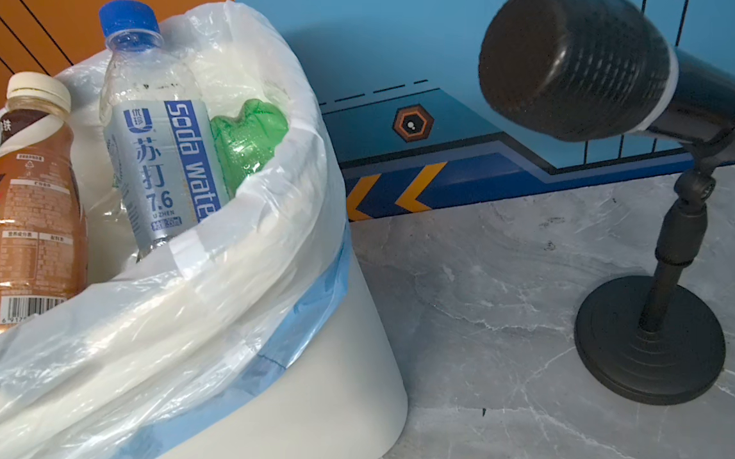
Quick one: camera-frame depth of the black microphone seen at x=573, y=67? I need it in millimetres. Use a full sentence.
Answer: The depth of the black microphone seen at x=573, y=67 is 128 mm.
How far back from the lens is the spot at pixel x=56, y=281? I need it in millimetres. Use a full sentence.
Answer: In this image, the depth of the spot at pixel x=56, y=281 is roughly 253 mm.
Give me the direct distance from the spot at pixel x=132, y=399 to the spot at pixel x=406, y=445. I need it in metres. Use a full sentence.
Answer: Measured in 3D, the distance from the spot at pixel x=132, y=399 to the spot at pixel x=406, y=445 is 0.27 m.
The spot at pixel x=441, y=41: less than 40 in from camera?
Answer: yes
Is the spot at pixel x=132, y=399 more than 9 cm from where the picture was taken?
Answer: yes
